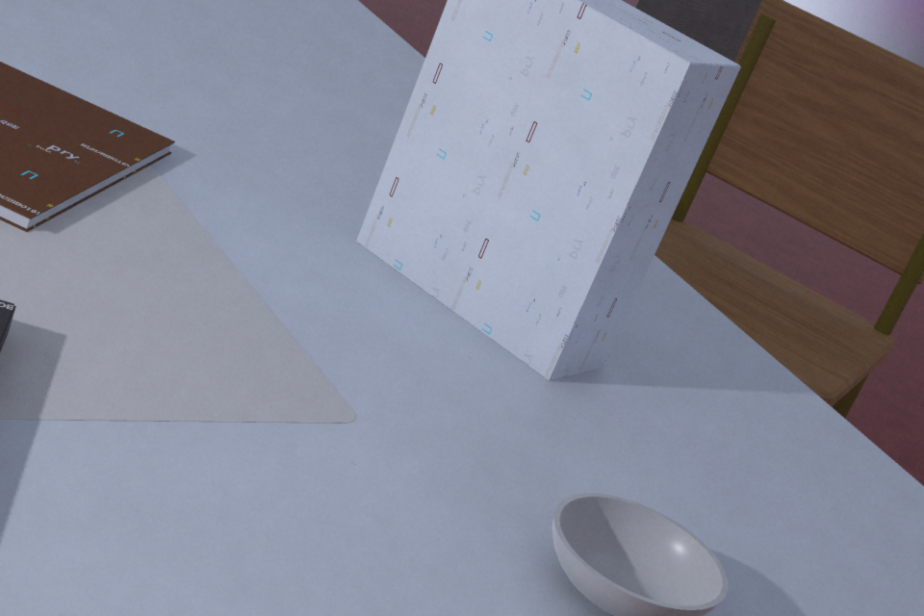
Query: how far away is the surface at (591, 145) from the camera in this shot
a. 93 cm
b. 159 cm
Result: a. 93 cm
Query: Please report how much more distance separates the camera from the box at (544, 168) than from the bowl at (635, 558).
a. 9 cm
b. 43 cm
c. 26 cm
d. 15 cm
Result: d. 15 cm
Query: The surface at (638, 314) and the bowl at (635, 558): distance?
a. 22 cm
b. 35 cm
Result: b. 35 cm
